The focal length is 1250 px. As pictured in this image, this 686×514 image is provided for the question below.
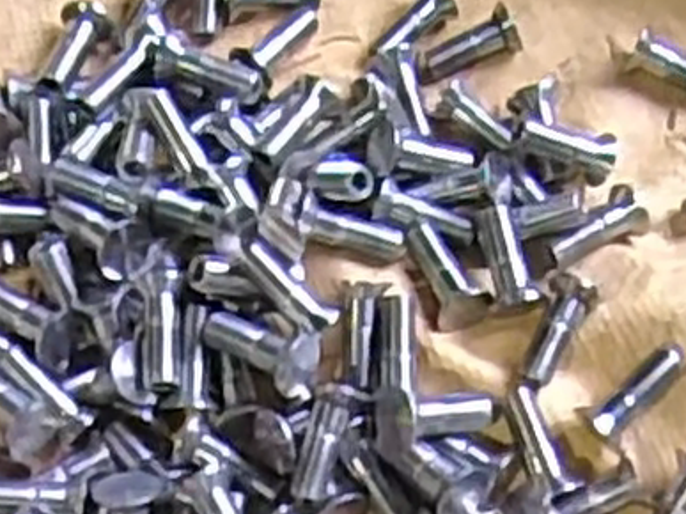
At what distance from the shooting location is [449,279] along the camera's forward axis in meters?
0.404

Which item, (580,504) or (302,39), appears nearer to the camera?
(580,504)

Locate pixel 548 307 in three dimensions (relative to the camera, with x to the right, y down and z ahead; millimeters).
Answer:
(65, 16, 393)

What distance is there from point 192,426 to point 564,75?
0.190m

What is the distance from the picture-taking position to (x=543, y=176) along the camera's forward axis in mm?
438

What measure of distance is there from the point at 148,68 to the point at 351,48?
78 millimetres

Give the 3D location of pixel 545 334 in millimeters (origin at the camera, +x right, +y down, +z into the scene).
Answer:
(64, 24, 390)

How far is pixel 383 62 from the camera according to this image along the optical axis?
45.7cm

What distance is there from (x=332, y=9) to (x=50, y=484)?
208mm

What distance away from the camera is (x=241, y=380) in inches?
15.70

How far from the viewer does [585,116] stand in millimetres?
453

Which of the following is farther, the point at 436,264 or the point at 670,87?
the point at 670,87

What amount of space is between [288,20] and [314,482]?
18.2 centimetres

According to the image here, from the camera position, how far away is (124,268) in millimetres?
409

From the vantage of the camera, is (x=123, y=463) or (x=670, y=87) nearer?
(x=123, y=463)

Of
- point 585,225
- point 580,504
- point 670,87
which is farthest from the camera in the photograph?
point 670,87

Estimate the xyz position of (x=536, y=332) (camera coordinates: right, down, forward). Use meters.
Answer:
(0.062, 0.024, 0.395)

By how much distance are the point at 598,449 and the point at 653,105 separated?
14.0 cm

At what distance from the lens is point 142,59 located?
17.58 inches

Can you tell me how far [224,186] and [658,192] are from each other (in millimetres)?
152

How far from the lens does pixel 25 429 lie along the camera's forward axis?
394 mm

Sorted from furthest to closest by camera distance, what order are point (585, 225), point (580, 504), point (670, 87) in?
point (670, 87) → point (585, 225) → point (580, 504)

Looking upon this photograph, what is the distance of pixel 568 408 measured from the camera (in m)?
0.391
